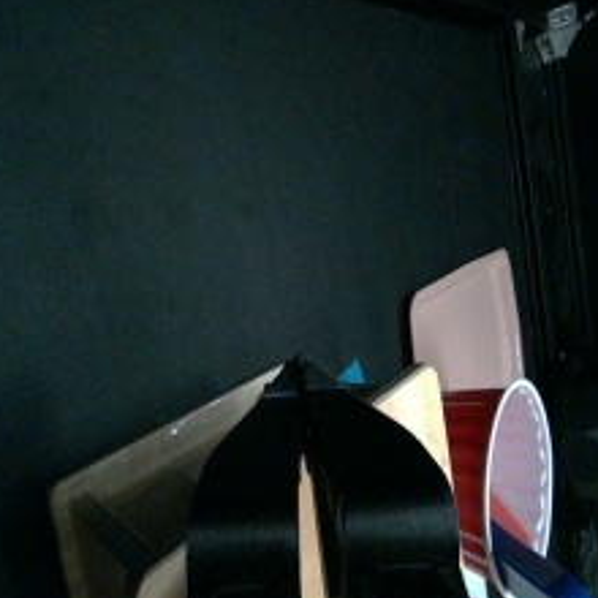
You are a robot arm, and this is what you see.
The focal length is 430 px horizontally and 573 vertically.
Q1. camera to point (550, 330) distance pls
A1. 44.2 cm

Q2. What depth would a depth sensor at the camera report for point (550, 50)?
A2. 45.0 cm

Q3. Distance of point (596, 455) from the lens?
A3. 41.6 cm

